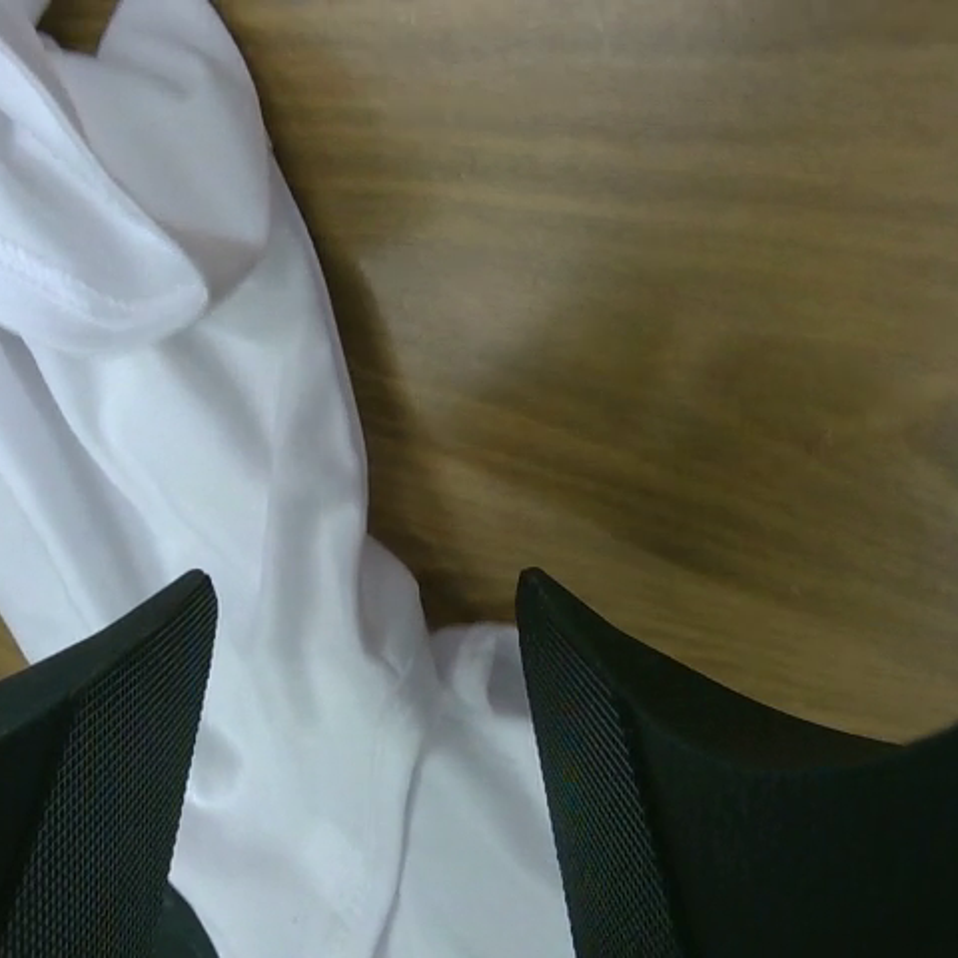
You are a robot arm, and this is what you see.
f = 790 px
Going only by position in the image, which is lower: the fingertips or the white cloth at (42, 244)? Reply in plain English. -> The fingertips are lower in the image.
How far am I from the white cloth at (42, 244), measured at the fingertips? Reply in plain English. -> I'd put it at 9.3cm.
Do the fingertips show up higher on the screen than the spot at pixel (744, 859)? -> Yes.
